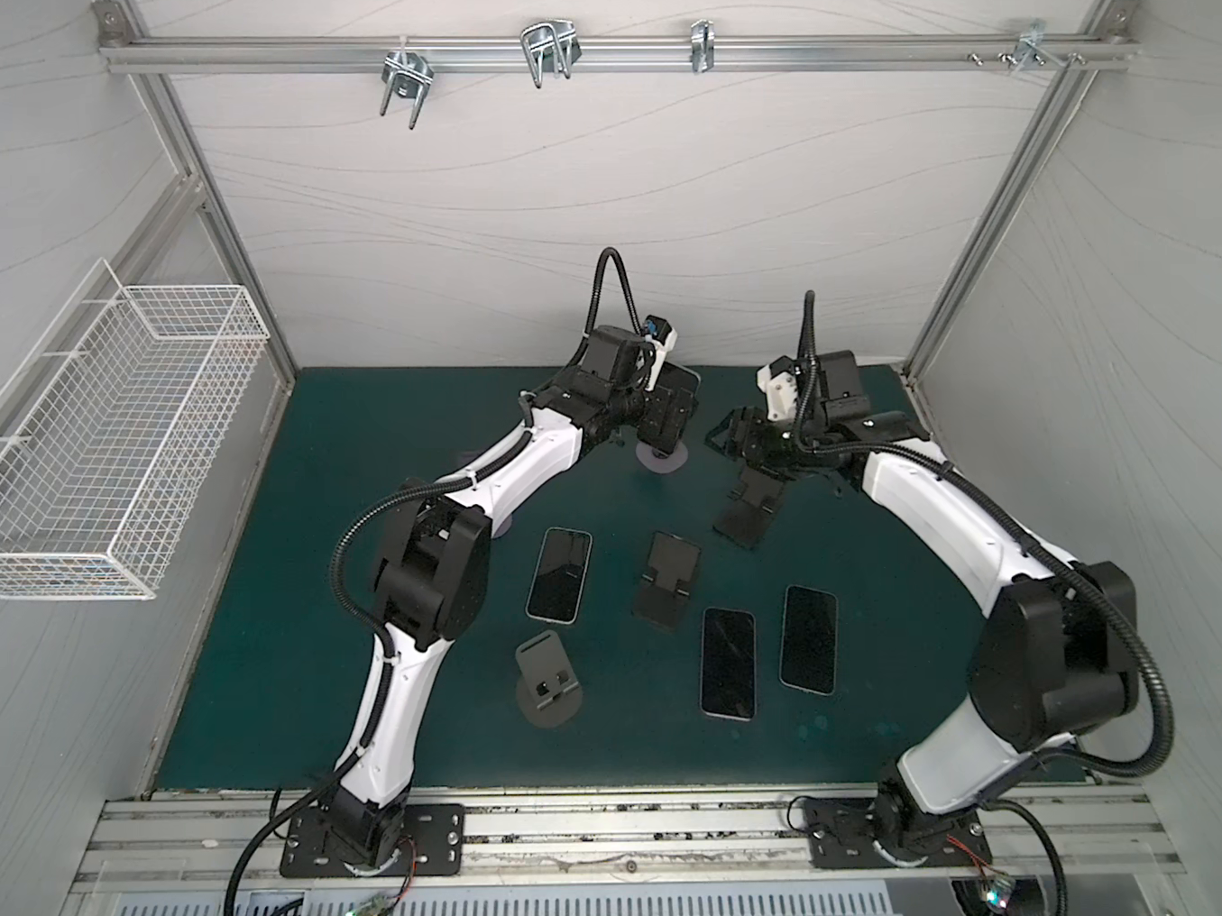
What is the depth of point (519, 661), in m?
0.794
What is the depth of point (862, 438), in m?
0.626
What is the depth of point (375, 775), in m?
0.631
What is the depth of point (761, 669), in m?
0.877
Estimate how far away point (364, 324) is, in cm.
119.6
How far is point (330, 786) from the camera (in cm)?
63.9
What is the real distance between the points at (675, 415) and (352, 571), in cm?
48.4
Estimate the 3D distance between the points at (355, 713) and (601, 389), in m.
0.424
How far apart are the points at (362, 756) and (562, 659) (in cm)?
26.3
